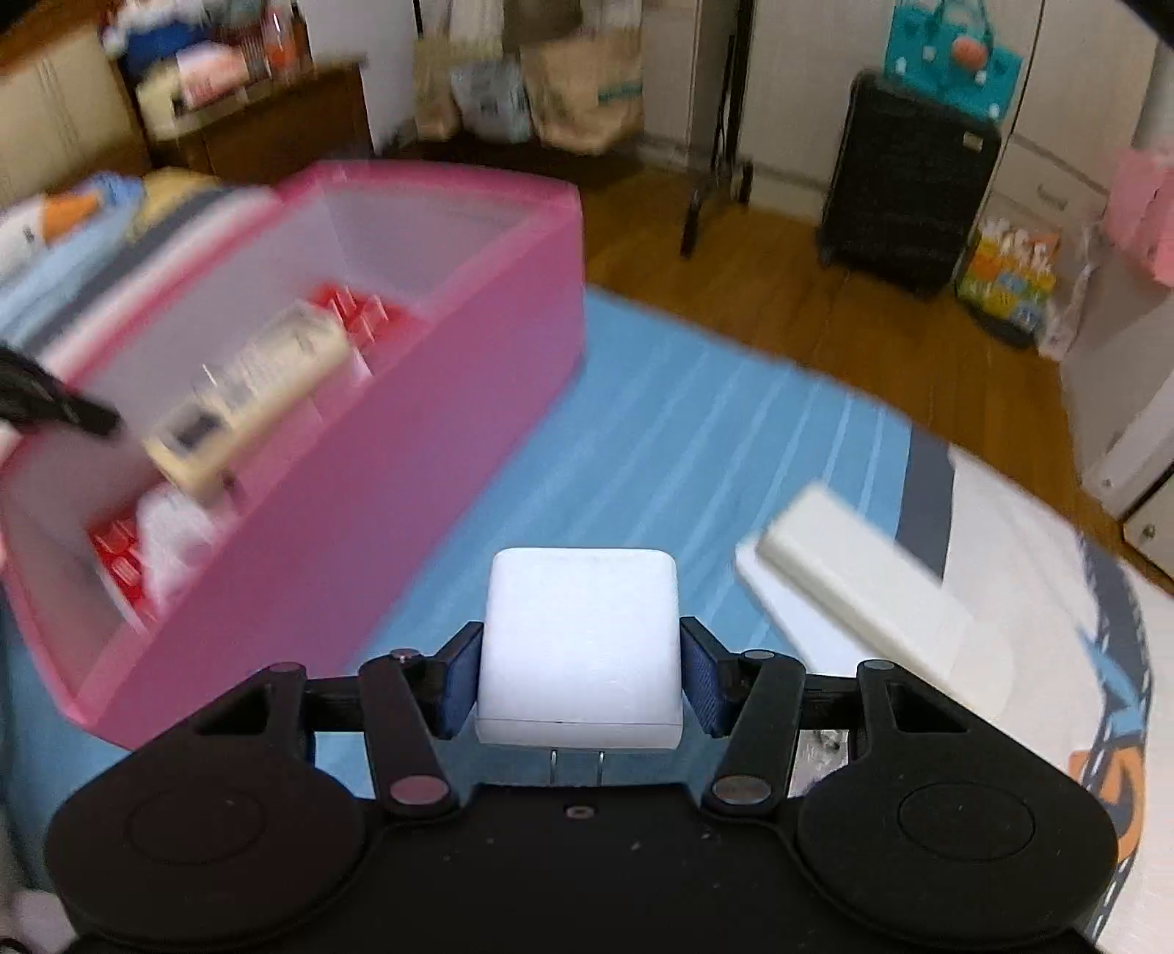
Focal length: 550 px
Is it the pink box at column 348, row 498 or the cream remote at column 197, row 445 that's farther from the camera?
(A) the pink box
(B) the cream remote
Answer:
(B) the cream remote
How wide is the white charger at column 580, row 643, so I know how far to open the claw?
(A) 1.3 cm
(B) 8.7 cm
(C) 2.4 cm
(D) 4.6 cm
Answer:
(D) 4.6 cm
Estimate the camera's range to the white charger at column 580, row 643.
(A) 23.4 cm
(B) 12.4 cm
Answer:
(B) 12.4 cm
